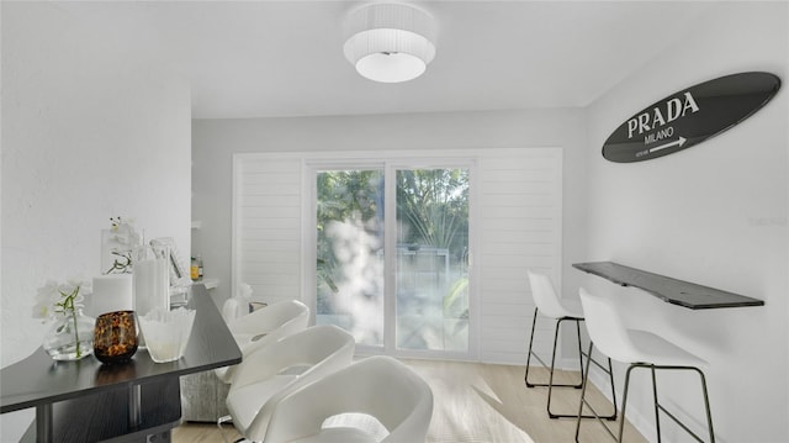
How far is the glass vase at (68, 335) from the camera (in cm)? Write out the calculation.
Edge pixels: (44, 336), (93, 336)
Real size ~ 13.6 cm
Apparent size = 93 - 44 = 49 px
Focal length ~ 390 px
Depth = focal length * real size / apparent size = 390 * 13.6 / 49 = 108.2 cm
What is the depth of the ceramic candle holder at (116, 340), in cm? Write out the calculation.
Edge pixels: (116, 311), (116, 364)
Real size ~ 14.5 cm
Apparent size = 364 - 311 = 53 px
Depth = focal length * real size / apparent size = 390 * 14.5 / 53 = 106.7 cm
